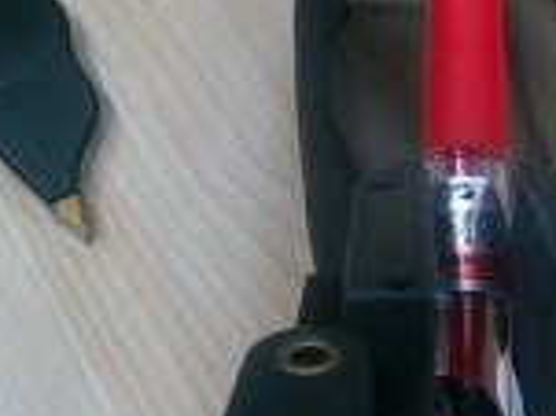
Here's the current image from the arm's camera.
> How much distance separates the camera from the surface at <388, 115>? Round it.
approx. 28 centimetres
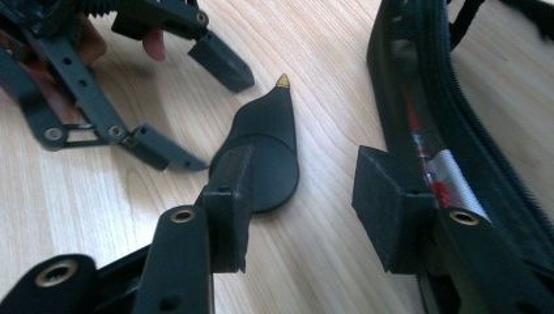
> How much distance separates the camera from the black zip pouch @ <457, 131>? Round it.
approx. 10 centimetres
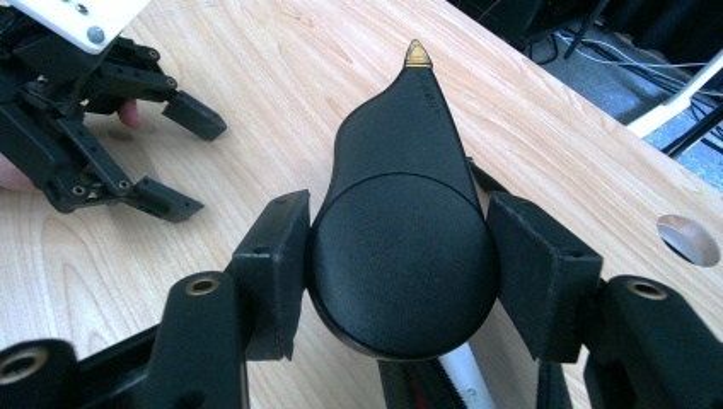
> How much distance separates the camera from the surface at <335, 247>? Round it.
approx. 8 centimetres
